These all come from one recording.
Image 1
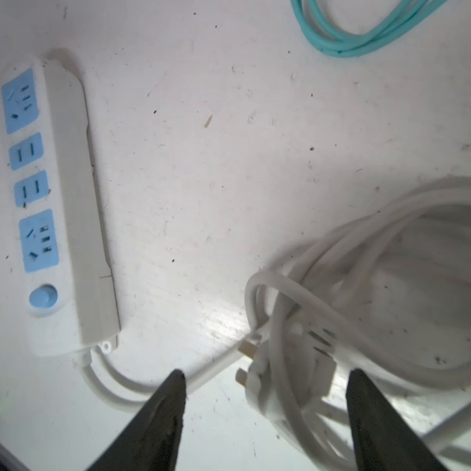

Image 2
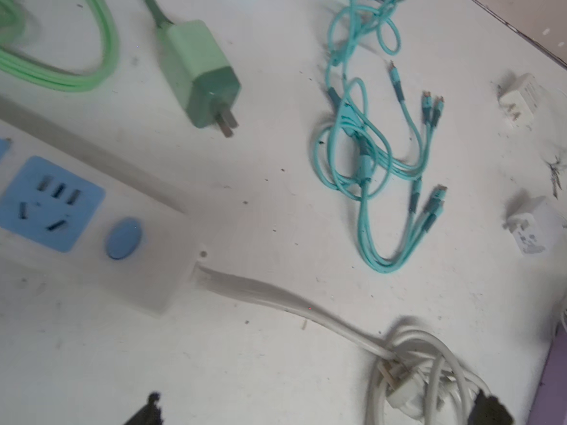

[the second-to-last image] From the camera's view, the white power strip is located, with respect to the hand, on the left.
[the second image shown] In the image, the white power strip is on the left.
